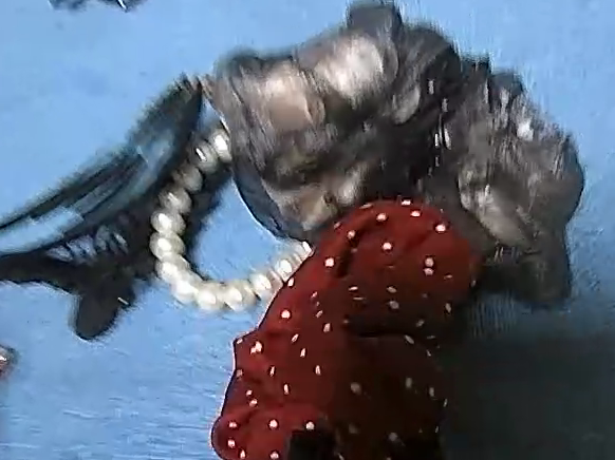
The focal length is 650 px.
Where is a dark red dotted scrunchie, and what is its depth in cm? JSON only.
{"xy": [341, 347], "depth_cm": 12.8}
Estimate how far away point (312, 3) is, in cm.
30.1
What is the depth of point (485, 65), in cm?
19.4
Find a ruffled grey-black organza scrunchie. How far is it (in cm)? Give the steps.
Location: (376, 109)
Edge pixels: (209, 85), (583, 185)
Size in pixels = √((583 - 209)² + (185 - 85)²) = 387 px
Real size ≈ 11.1 cm
Distance = focal length · real size / size in pixels = 650 · 11.1 / 387 = 18.6 cm
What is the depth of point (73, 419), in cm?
19.0
